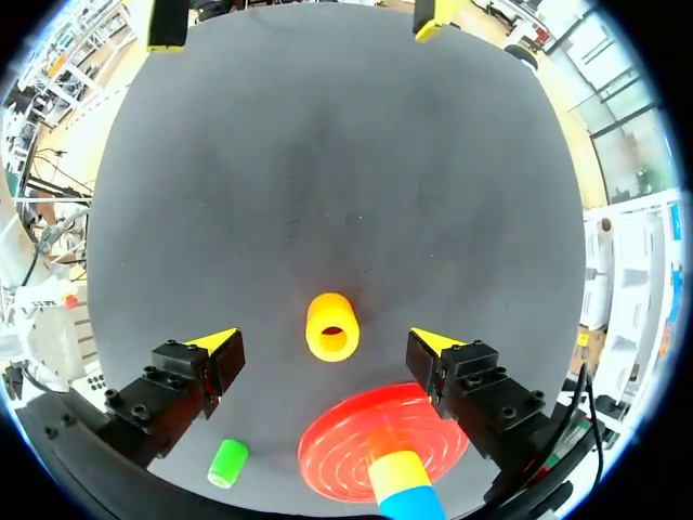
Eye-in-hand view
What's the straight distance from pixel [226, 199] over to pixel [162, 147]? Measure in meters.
Approximately 0.105 meters.
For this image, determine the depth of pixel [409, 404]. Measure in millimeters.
It's about 135 millimeters away.
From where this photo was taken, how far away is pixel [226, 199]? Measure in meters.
That's 0.158 meters.
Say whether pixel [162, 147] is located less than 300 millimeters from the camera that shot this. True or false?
True
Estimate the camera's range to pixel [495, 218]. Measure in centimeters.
It's about 16.0 centimeters away.
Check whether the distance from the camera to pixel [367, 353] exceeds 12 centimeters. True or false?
True
